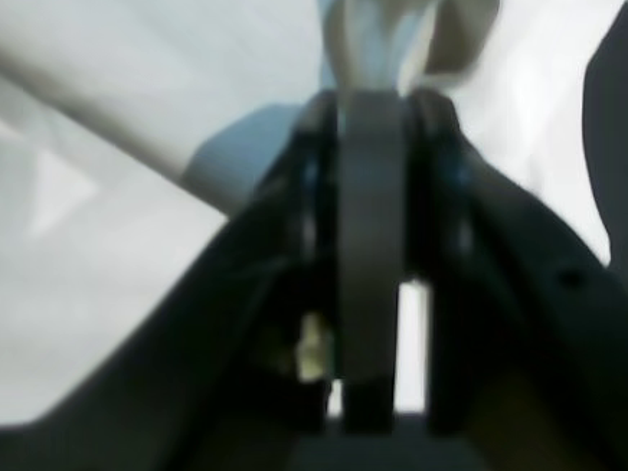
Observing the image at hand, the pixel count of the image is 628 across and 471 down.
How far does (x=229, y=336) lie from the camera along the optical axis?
2.99 inches

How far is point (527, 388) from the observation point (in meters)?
0.076

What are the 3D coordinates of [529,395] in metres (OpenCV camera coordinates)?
(0.021, 0.016, 0.076)

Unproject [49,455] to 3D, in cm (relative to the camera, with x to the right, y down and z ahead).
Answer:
(-2.0, 1.7, 6.3)

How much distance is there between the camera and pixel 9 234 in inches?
7.71

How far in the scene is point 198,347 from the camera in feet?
0.244

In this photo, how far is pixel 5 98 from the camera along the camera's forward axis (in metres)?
0.186

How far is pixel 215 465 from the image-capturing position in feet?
0.231

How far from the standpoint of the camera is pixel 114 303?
0.207 meters

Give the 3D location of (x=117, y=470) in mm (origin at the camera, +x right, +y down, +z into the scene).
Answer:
(-14, 17, 61)

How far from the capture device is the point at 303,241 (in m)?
0.091

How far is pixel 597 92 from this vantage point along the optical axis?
24.4 cm
